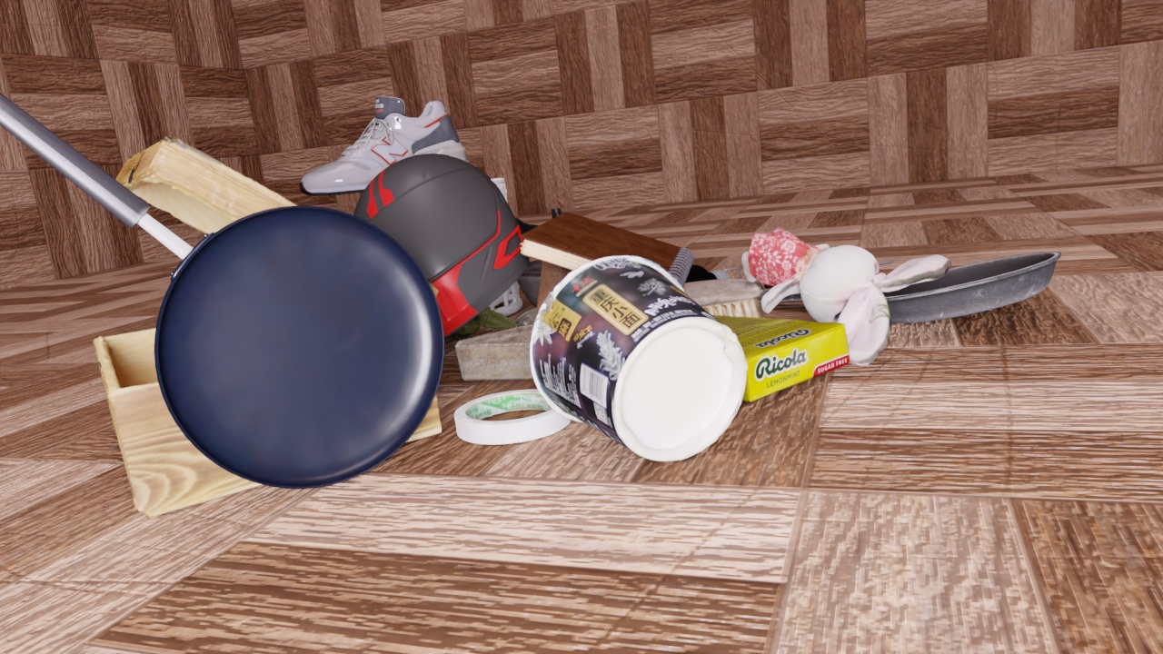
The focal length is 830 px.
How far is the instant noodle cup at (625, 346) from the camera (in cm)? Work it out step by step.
Edge pixels: (541, 304), (738, 412)
Actual span across the view ≈ 16.1 cm
Span in pixels = √((738 − 541)² + (412 − 304)²) = 225 px
Distance from the camera = focal length × actual span / span in pixels = 830 × 16.1 / 225 = 59.4 cm
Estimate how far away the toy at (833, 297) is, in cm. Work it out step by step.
Edge pixels: (751, 239), (947, 270)
Actual span across the view ≈ 19.4 cm
Span in pixels = √((947 − 751)² + (270 − 239)²) = 198 px
Distance from the camera = focal length × actual span / span in pixels = 830 × 19.4 / 198 = 81.3 cm
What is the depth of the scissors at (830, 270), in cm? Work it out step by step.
Edge pixels: (787, 276), (886, 274)
Actual span across the view ≈ 12.3 cm
Span in pixels = √((886 − 787)² + (276 − 274)²) = 99 px
Distance from the camera = focal length × actual span / span in pixels = 830 × 12.3 / 99 = 103.1 cm
